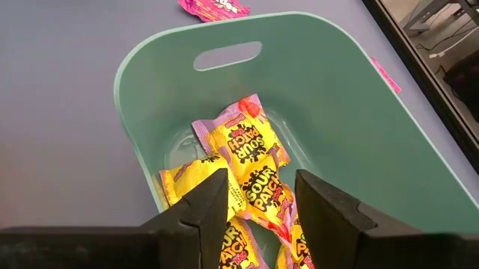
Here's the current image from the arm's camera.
Work out how far left or right the yellow candy packet at <182, 178> is from the claw. Just about 62 mm left.
For the green bin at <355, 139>, what's the left/right correction for the gripper? Looks like 94 mm right.
How far forward is the green bin, measured from the fingertips along where the gripper points? I'd say 111 mm.
How far away along the pointing direction is the yellow candy packet at <182, 178> from the gripper fingertips? That'd be 87 mm.
